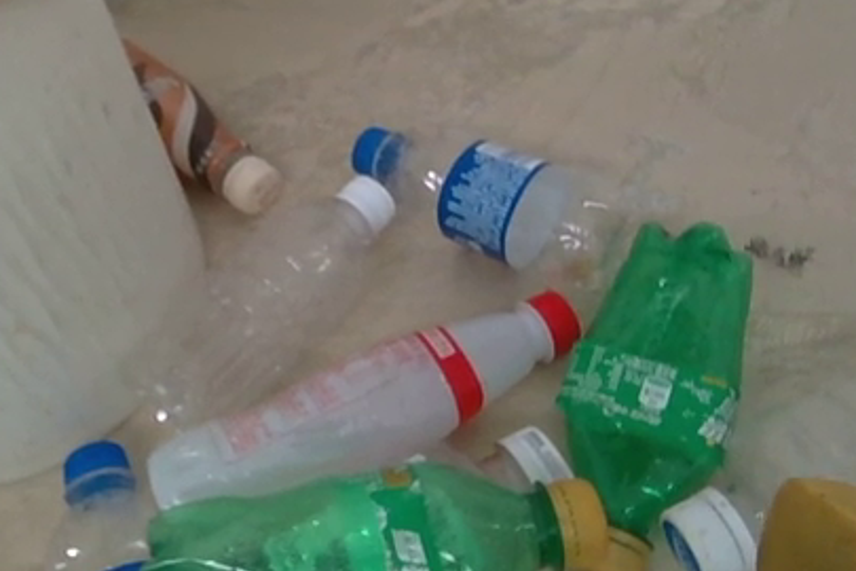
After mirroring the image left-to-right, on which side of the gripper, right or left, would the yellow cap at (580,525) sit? Left
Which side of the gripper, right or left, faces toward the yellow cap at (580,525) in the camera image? Right
